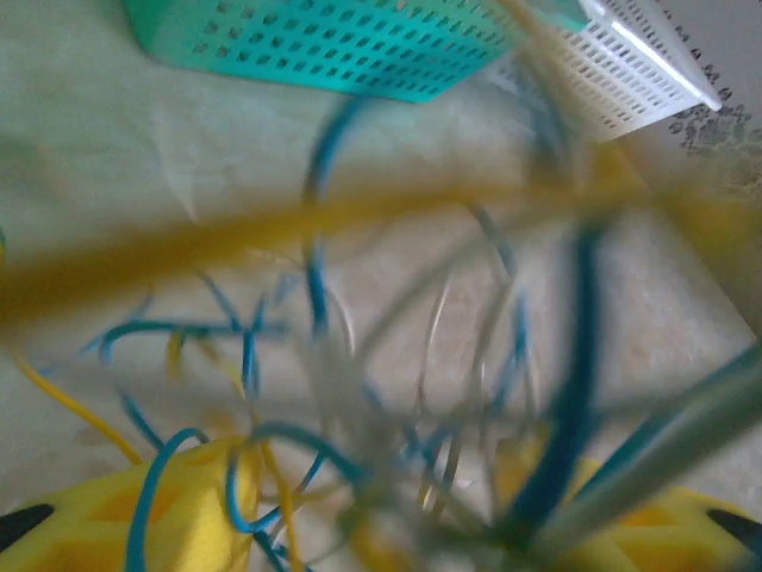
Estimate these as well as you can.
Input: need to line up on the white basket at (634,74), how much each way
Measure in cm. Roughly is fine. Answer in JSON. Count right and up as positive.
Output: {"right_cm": 21, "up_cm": 6}
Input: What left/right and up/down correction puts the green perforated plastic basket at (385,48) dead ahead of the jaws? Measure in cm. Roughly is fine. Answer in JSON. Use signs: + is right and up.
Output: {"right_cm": 0, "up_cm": 8}
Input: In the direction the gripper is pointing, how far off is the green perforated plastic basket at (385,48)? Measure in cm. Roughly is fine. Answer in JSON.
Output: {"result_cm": 20}
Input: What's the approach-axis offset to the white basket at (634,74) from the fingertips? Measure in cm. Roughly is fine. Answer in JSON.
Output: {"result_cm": 35}
